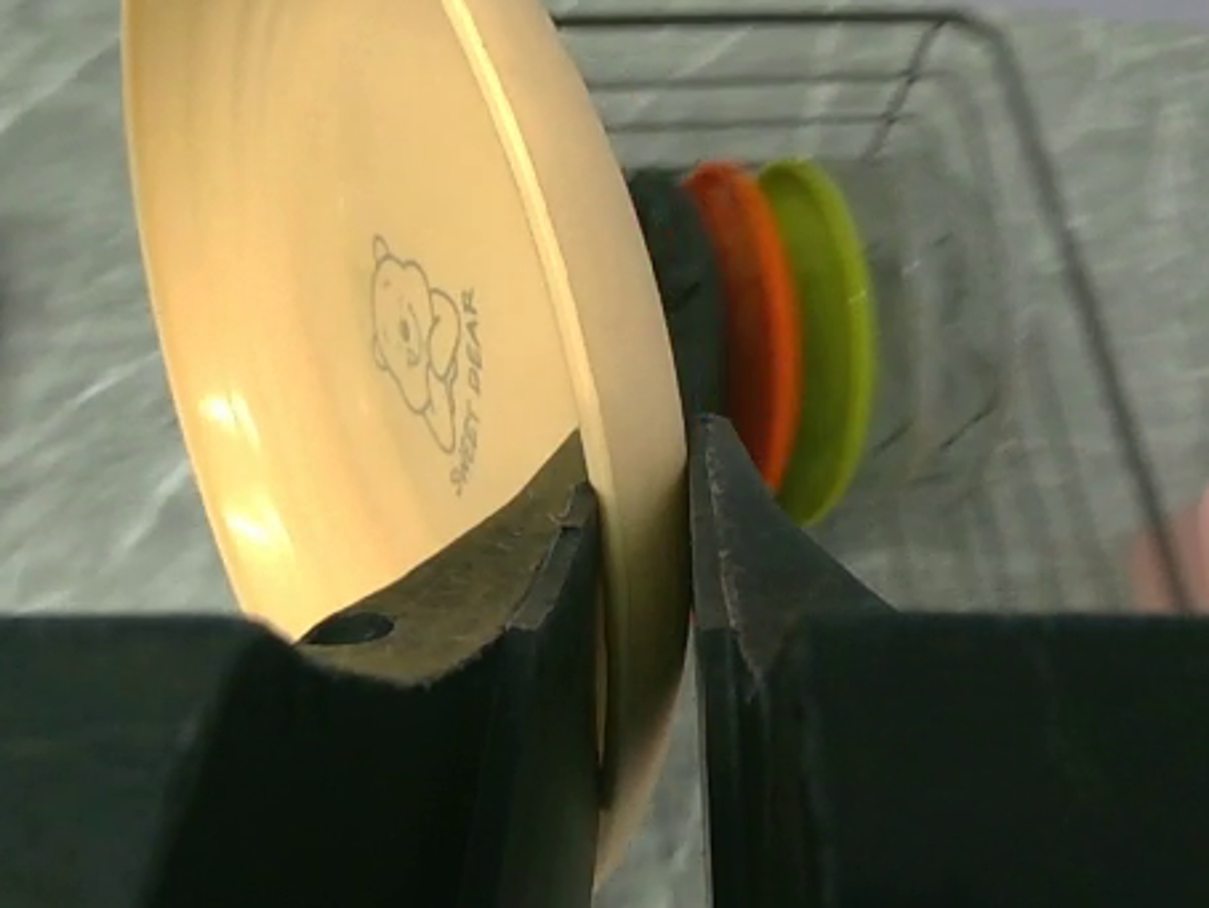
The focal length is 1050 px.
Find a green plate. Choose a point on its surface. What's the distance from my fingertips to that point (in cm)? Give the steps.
Where the fingertips would meet: at (657, 438), depth ≈ 14.9 cm
Green plate: at (818, 232), depth ≈ 37.9 cm
Ahead = object depth - fingertip depth = 37.9 - 14.9 = 23.0 cm
Right of the fingertips ≈ 5.0 cm
Down from the fingertips ≈ -4.6 cm
Straight-line distance = √(ahead² + right² + down²) = √(23.0² + 5.0² + (-4.6)²) = 24.0 cm
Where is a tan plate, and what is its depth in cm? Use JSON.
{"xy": [403, 286], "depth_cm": 19.9}
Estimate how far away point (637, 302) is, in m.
0.117
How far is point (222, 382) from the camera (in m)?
0.258
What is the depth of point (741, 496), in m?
0.109
